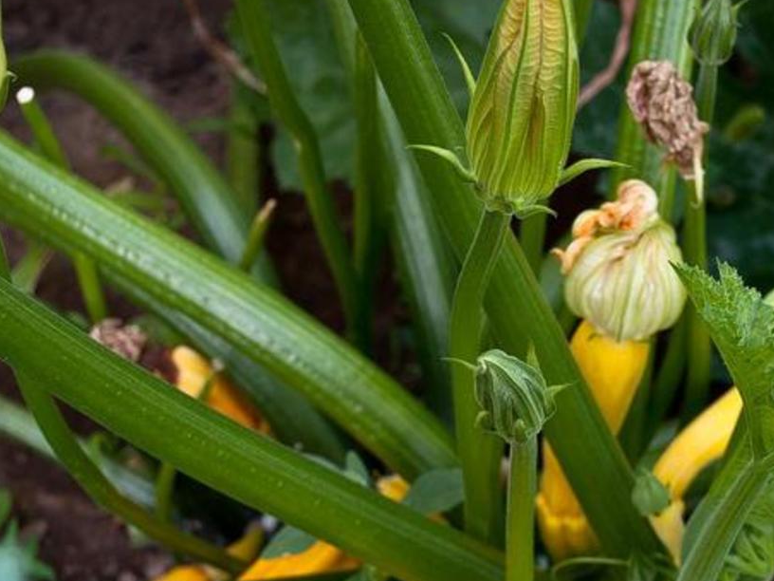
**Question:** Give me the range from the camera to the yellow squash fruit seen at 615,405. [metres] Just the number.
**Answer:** 1.025

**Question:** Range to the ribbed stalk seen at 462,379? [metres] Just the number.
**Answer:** 0.943

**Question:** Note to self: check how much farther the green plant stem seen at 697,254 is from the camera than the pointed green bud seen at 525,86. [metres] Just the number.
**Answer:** 0.213

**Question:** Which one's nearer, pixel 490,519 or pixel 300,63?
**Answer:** pixel 490,519

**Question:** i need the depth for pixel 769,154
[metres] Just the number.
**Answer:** 1.270

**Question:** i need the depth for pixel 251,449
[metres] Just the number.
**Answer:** 0.901

